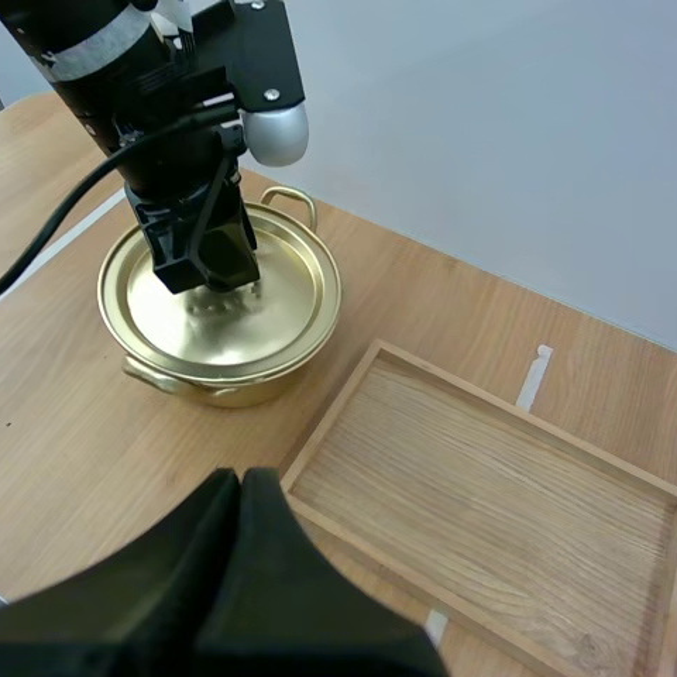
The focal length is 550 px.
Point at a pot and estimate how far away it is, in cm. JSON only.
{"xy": [224, 381], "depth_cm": 36.0}
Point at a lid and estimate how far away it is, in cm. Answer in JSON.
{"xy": [287, 289], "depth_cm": 41.3}
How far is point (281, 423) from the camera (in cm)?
42.7
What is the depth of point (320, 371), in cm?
45.7
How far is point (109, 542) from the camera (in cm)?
36.9
